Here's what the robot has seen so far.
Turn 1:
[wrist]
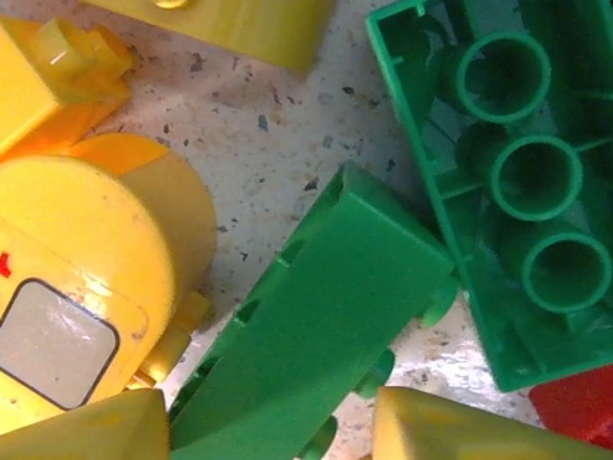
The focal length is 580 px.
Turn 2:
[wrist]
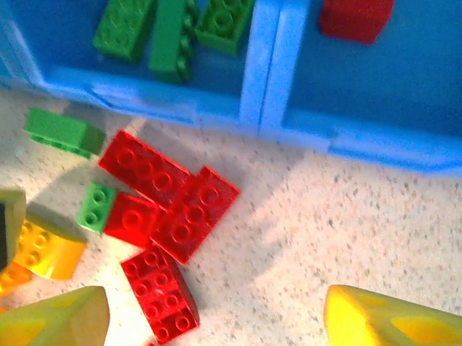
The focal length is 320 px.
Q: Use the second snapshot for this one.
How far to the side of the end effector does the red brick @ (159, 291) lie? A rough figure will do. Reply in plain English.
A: The off-center distance of the red brick @ (159, 291) from the gripper centerline is 37 millimeters to the left.
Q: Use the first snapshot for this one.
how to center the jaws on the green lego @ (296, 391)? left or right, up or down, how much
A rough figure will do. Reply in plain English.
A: Getting the TCP in line with the green lego @ (296, 391) takes 4 millimeters to the right and 7 millimeters up.
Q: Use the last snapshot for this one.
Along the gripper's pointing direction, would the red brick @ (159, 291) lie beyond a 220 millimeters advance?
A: No
